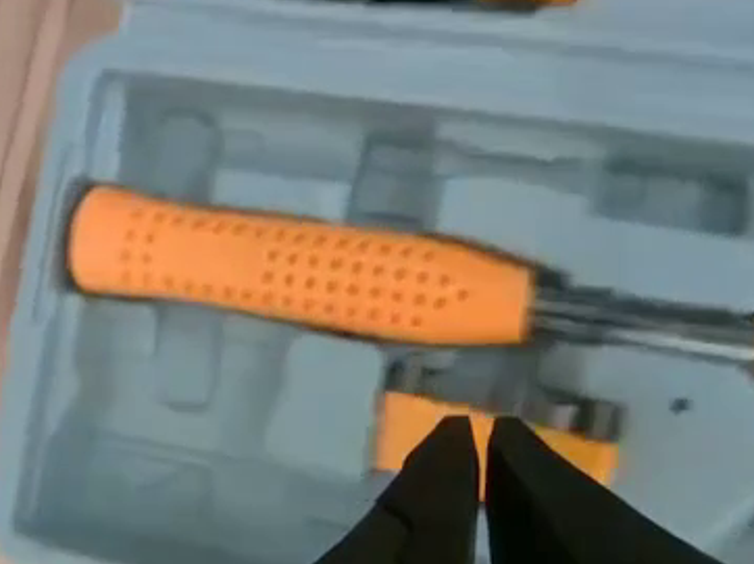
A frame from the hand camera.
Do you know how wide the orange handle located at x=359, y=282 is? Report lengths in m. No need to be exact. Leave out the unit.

0.02

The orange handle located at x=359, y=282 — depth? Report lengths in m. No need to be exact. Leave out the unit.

0.14

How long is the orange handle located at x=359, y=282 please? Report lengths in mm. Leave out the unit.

102

